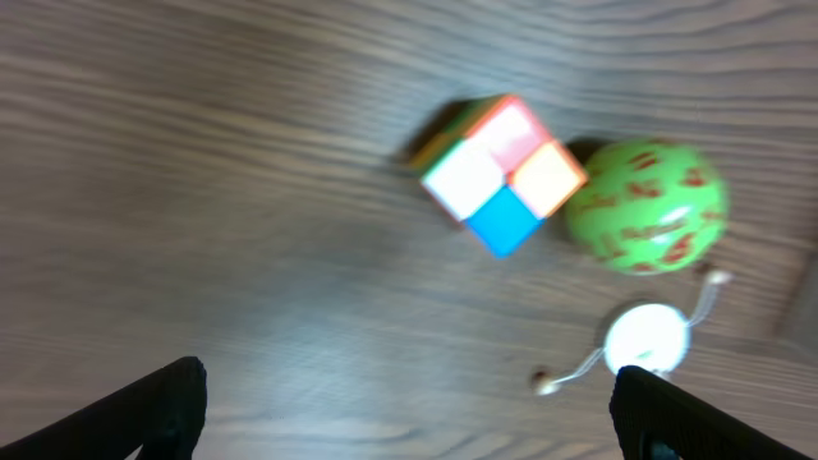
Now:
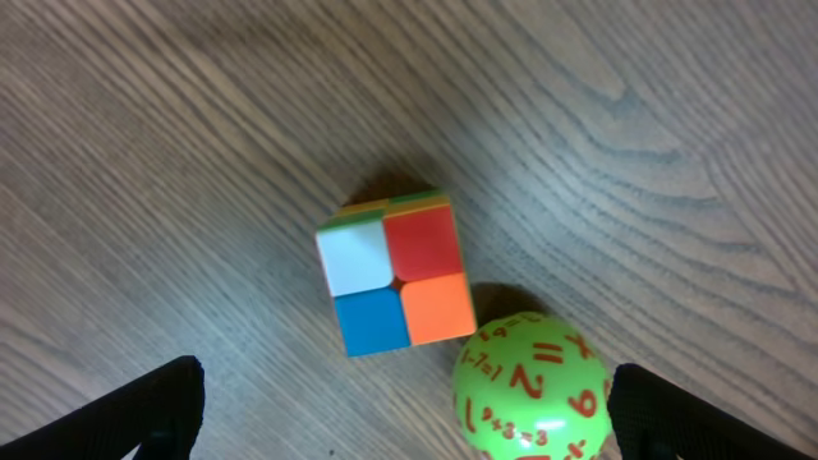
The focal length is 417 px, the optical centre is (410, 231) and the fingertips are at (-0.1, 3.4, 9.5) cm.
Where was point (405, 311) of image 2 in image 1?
[523, 196]
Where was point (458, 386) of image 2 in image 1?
[587, 233]
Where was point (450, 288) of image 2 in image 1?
[548, 156]
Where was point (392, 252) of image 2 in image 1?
[490, 156]
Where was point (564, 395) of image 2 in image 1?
[674, 181]
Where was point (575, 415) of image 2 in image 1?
[691, 190]
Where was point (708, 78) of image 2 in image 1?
out of view
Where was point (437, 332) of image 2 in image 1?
[556, 198]
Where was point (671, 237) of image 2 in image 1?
[674, 23]
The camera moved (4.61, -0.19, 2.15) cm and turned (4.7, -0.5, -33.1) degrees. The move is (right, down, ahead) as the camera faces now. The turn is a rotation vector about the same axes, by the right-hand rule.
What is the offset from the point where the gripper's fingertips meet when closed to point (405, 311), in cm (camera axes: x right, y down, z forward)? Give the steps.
Same point in image 1: (523, 196)
Lens distortion: small
With the camera's turn undone = (523, 196) rotated by (-4.7, 0.5, 33.1) degrees = (518, 297)
Parallax in x = 518 - 405 = 113 px
Pixels from centre = 518 - 410 = 108 px
Depth = (focal length * move right - pixels from centre * move ahead) / parallax = (417 * 4.61 - 108 * 2.15) / 113 = (1922.37 - 232.2) / 113 = 1690.17 / 113 = 15.0 cm
Right of the camera = (x - centre x) * depth / focal length = (405 - 410) * 15.0 / 417 = -0.2 cm
Down from the camera = (y - centre y) * depth / focal length = (311 - 231) * 15.0 / 417 = 2.9 cm
From the fingertips = (right, down, depth) - fingertips = (-0.2, 2.9, 15.0) - (-0.1, 3.4, 9.5) = (-0.1, -0.5, 5.5) cm
Is that point where the fingertips would close? no
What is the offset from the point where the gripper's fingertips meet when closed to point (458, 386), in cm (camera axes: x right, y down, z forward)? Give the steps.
Same point in image 1: (587, 233)
Lens distortion: small
With the camera's turn undone = (587, 233) rotated by (-4.7, 0.5, 33.1) degrees = (553, 365)
Parallax in x = 553 - 458 = 95 px
Pixels from centre = 553 - 410 = 143 px
Depth = (focal length * move right - pixels from centre * move ahead) / parallax = (417 * 4.61 - 143 * 2.15) / 95 = (1922.37 - 307.45) / 95 = 1614.92 / 95 = 17.0 cm
Right of the camera = (x - centre x) * depth / focal length = (458 - 410) * 17.0 / 417 = 2.0 cm
Down from the camera = (y - centre y) * depth / focal length = (386 - 231) * 17.0 / 417 = 6.3 cm
From the fingertips = (right, down, depth) - fingertips = (2.0, 6.3, 17.0) - (-0.1, 3.4, 9.5) = (2.1, 2.9, 7.5) cm
Is that point where the fingertips would close? no
